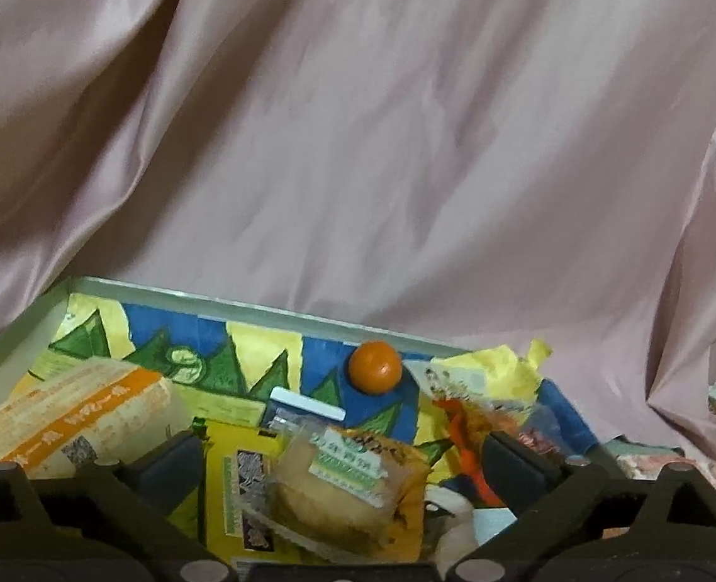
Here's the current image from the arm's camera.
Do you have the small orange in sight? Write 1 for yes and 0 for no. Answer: 1
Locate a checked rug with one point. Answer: no checked rug visible
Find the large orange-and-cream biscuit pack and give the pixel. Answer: (53, 438)
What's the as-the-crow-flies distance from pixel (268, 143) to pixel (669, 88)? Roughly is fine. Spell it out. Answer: three hundred forty-two millimetres
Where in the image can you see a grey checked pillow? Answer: not in view
